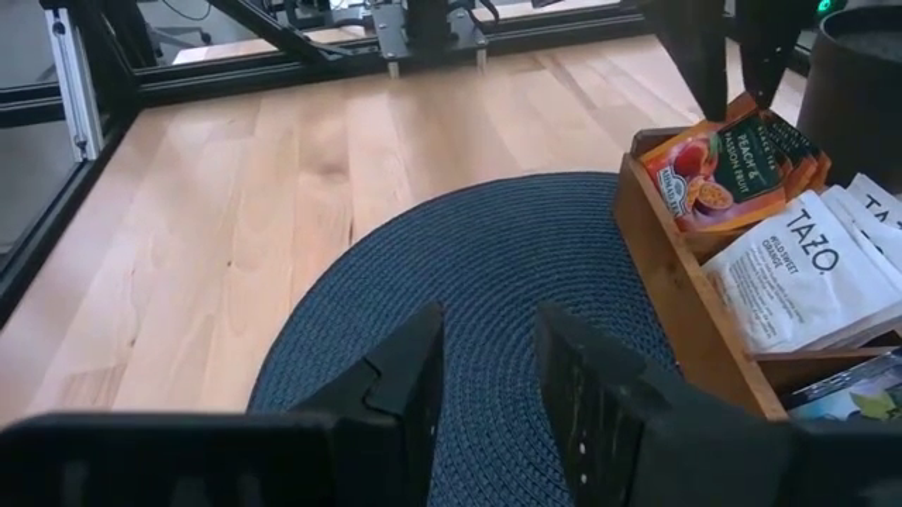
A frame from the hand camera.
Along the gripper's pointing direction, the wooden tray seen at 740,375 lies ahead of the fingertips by 60 millimeters.
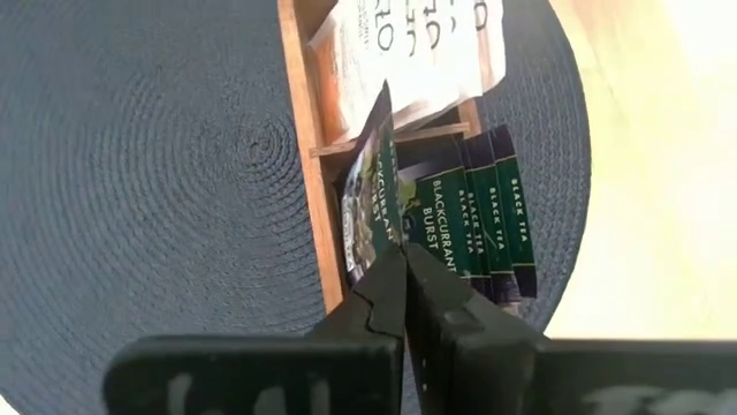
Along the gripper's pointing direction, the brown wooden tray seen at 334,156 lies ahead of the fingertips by 66 millimeters.
